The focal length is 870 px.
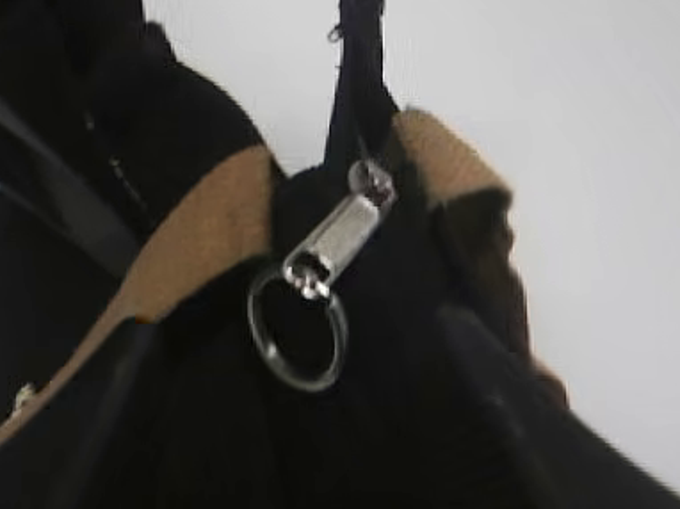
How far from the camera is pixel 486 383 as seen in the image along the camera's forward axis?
0.326 ft

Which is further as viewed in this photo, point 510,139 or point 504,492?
point 510,139

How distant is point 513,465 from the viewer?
0.287 feet

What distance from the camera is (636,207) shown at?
0.423 metres

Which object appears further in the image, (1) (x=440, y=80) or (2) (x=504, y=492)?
(1) (x=440, y=80)

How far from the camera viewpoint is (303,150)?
38.4 centimetres

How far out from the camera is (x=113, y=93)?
20.9 cm

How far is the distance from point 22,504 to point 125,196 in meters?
0.140

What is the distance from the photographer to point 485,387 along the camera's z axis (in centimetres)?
9.9

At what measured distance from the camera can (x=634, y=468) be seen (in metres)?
0.086

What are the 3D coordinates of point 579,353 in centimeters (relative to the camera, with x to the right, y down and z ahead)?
(10.0, 4.1, 37.3)

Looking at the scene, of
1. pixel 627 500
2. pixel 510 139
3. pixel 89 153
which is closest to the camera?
pixel 627 500

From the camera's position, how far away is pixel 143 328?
0.366 ft

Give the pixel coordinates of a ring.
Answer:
(298, 328)

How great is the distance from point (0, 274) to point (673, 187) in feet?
1.054

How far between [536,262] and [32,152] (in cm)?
24.8

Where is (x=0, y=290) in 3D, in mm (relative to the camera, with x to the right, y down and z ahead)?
(-101, 11, 258)

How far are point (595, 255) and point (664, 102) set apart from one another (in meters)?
0.118
